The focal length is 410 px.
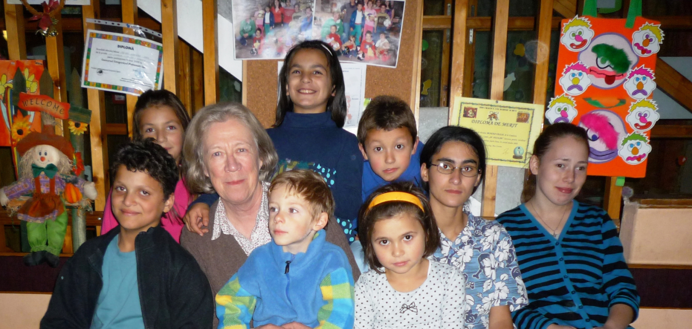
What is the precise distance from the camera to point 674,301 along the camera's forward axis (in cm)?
218

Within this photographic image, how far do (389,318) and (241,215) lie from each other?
2.21ft

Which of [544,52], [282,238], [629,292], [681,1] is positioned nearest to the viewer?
[282,238]

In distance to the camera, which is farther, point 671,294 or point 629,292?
point 671,294

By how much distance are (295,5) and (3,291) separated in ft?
7.72

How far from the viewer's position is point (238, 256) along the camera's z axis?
5.09 feet

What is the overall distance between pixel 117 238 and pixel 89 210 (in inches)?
38.4

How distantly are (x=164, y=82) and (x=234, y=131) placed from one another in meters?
0.98

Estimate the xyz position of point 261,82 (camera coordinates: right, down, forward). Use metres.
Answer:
(-0.47, -0.46, 2.29)

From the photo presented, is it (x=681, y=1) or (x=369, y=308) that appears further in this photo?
(x=681, y=1)

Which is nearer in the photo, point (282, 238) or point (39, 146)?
point (282, 238)

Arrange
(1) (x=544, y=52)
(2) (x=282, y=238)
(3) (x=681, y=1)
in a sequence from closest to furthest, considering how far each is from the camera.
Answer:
(2) (x=282, y=238) → (1) (x=544, y=52) → (3) (x=681, y=1)

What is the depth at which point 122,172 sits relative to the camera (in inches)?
60.8

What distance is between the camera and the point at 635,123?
6.95ft

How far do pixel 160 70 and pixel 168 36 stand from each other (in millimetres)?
192

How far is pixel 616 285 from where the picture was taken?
1.70 metres

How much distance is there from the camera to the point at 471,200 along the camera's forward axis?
7.86 feet

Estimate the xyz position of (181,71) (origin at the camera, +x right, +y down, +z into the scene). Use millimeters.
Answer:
(-1106, -629, 2750)

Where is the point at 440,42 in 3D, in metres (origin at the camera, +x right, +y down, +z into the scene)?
(0.97, -1.24, 4.15)

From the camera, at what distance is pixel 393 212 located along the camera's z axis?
145 cm

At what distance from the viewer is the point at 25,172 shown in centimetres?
222

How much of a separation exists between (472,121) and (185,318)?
1.63 meters

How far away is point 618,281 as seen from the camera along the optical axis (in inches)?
67.1
